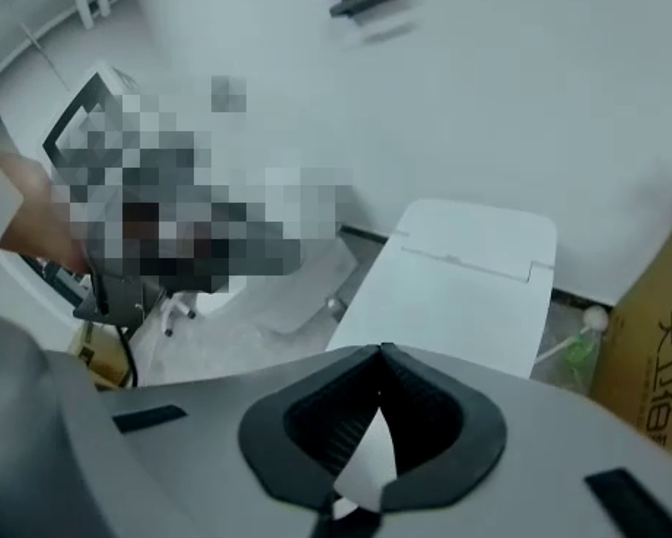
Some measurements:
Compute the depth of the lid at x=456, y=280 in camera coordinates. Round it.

16 inches

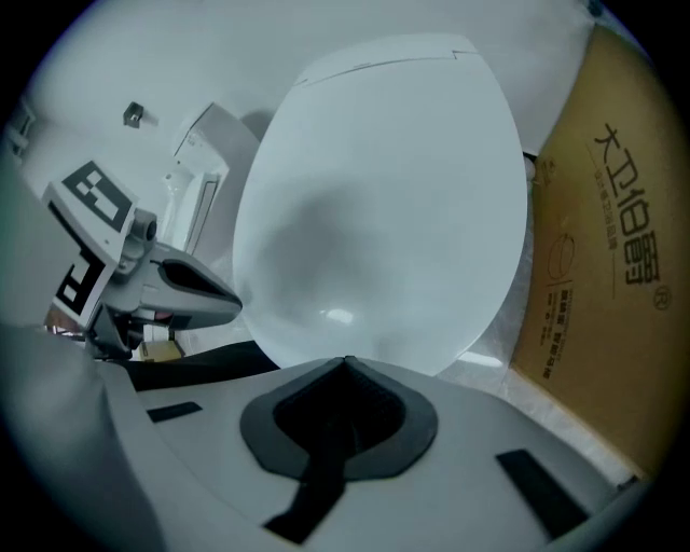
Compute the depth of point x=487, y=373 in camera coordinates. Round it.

16 inches

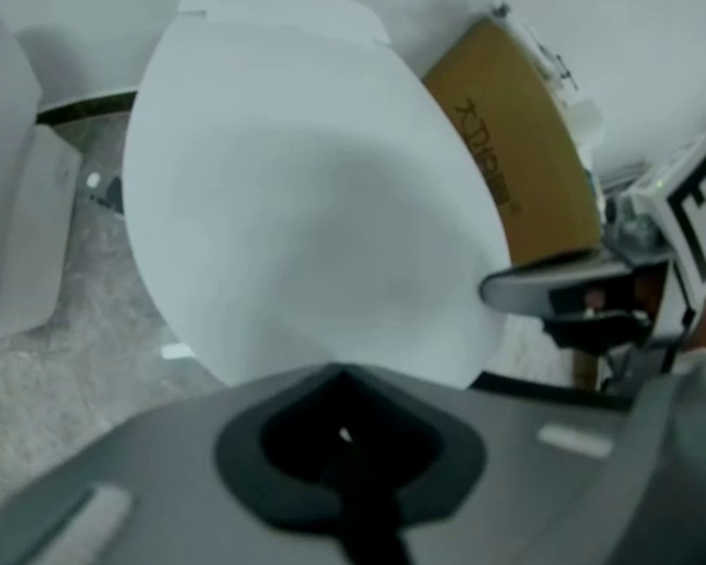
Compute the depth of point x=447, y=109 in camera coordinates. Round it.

22 inches

